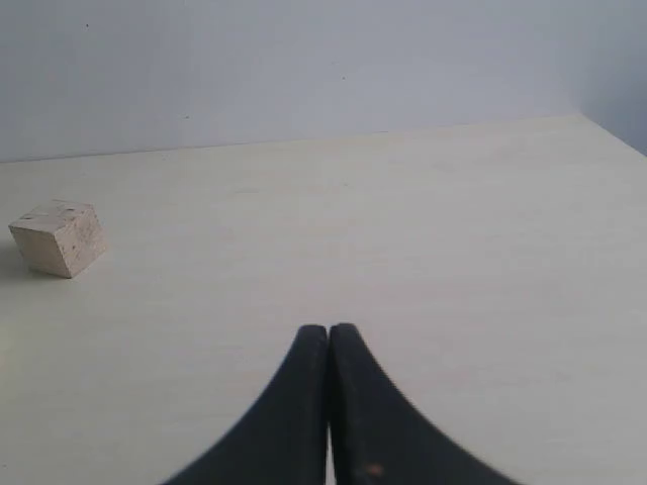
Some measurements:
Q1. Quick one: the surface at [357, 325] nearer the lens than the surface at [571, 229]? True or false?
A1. True.

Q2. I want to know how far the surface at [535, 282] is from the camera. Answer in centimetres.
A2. 41.7 cm.

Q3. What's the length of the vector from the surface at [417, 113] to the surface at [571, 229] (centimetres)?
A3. I'd say 27.6 cm.

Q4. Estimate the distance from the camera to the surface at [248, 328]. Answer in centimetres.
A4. It's 38.2 cm away.

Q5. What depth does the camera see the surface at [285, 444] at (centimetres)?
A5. It's about 7.0 cm away.

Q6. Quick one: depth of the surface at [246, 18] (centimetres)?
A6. Its depth is about 59.8 cm.

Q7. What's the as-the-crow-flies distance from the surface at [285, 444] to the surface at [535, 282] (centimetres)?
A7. Straight line: 39.2 cm.

